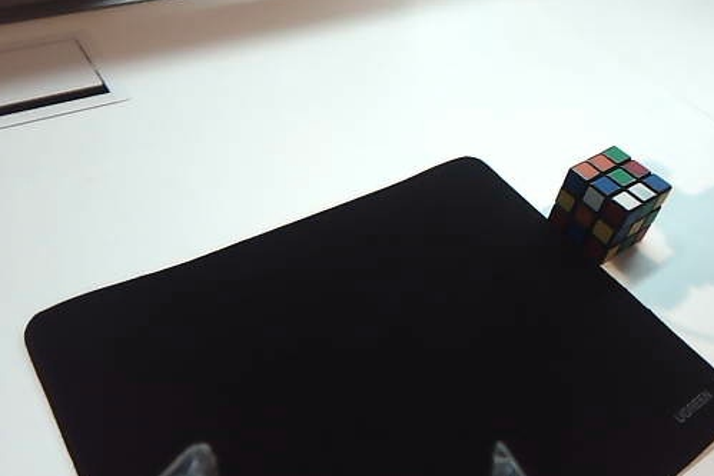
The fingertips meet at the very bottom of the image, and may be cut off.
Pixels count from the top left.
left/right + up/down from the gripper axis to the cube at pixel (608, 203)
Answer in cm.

14.8 right, 14.3 down

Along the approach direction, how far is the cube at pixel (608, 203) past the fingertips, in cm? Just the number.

35.2

